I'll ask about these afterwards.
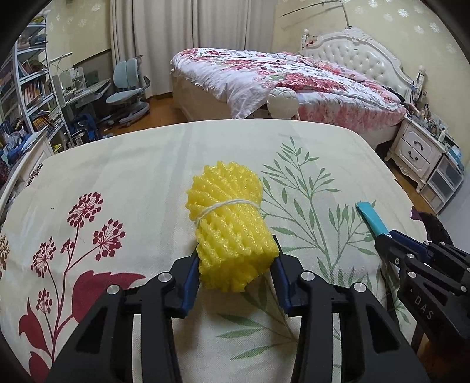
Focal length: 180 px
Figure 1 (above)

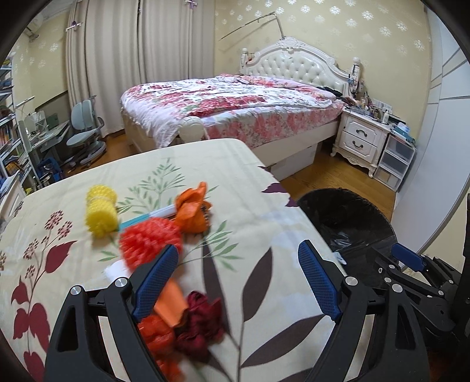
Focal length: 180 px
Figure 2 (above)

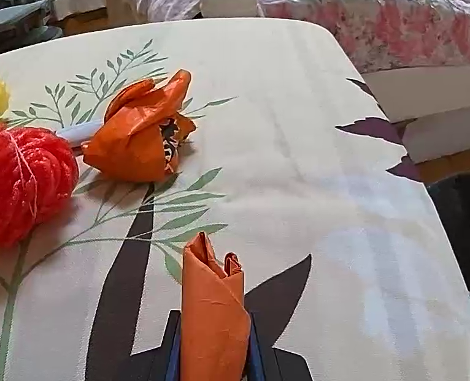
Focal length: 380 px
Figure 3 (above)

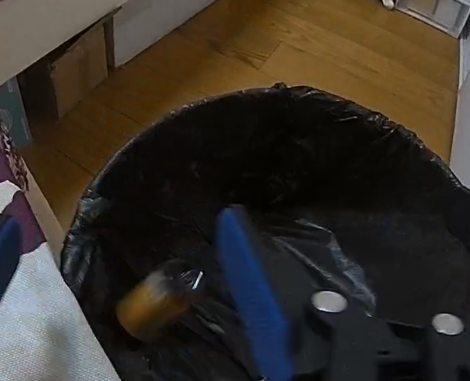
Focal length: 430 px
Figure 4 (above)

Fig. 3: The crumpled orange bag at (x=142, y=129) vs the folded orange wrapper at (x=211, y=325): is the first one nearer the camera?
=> no
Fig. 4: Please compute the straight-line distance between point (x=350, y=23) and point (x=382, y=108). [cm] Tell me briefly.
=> About 43.3 cm, straight-line.
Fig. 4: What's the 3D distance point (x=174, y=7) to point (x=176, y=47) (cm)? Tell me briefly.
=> That's roughly 11.9 cm.
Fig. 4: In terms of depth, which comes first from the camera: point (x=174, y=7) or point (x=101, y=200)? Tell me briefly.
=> Point (x=101, y=200) sits closer.
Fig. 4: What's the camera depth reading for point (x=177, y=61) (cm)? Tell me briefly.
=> It's 116.7 cm away.
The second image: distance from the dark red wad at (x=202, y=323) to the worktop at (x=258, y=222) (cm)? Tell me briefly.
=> About 14.6 cm apart.
